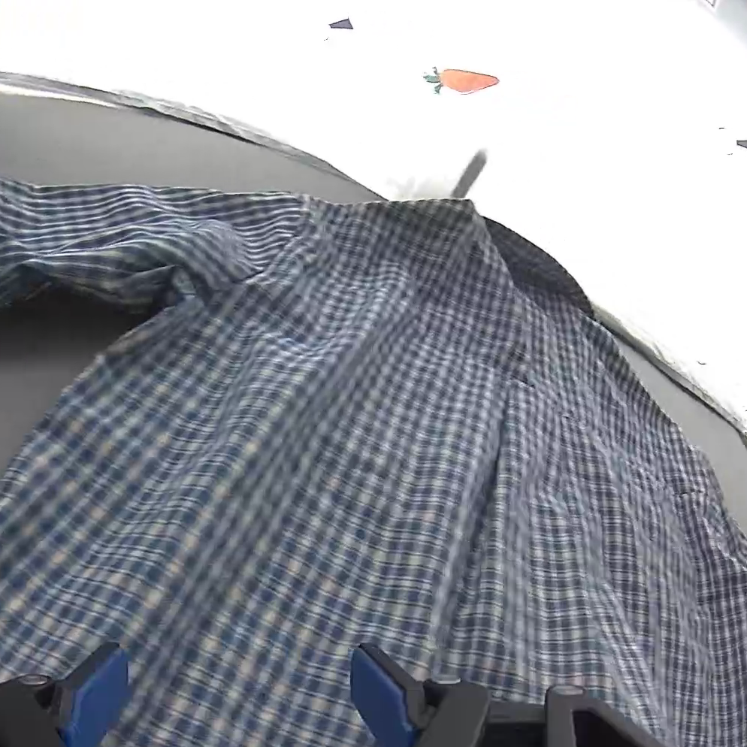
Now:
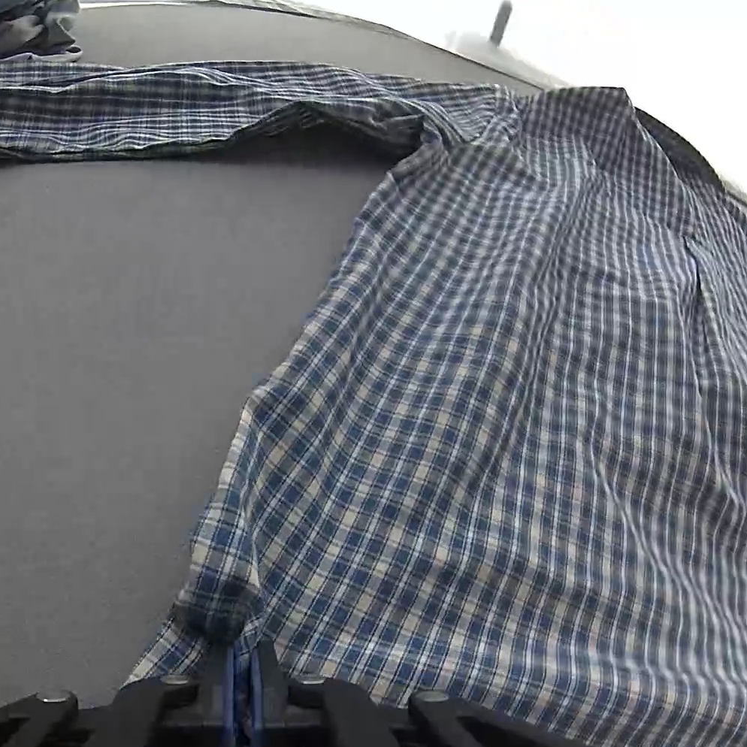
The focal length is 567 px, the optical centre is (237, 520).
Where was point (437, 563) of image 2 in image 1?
out of view
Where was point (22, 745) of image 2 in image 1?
on the gripper
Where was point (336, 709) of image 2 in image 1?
on the gripper
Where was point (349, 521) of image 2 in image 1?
out of view
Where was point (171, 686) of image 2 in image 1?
on the gripper
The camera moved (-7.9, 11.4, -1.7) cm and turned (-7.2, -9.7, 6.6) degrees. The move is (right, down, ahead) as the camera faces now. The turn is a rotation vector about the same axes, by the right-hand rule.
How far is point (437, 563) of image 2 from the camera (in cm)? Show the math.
Same point in image 1: out of view, so can't triangulate
Depth ≈ 19.3 cm
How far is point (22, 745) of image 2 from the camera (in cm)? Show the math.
Same point in image 1: it moves with the camera, so can't triangulate
Depth ≈ 7.7 cm
